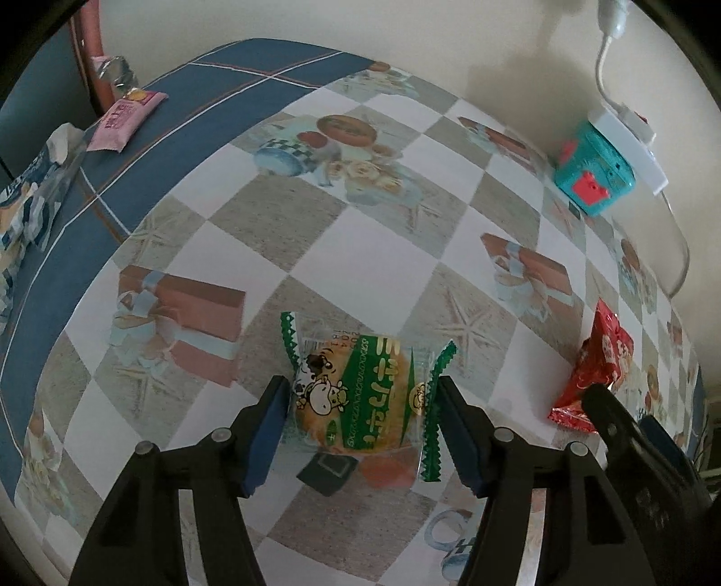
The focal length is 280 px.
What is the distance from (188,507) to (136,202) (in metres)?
0.198

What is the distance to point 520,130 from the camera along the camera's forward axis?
0.255 metres

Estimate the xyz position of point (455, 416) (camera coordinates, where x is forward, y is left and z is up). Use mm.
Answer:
(82, -32, -35)

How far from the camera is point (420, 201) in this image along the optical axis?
176 millimetres

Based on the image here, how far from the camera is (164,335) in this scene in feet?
0.390

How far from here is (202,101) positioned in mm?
188

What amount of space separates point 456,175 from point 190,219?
0.197m

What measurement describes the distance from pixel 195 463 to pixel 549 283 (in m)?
0.232

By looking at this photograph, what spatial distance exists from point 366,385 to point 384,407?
11 millimetres

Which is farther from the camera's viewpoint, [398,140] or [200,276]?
[398,140]

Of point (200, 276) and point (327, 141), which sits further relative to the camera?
point (327, 141)

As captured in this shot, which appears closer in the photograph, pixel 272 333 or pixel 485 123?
pixel 272 333

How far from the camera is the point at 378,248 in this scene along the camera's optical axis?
15.7 centimetres

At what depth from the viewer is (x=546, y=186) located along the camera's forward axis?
8.84 inches

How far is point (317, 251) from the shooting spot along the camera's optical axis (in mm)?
149

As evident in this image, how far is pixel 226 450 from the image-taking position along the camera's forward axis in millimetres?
63

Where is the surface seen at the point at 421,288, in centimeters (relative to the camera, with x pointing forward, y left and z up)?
(15.3, -3.5, 1.2)
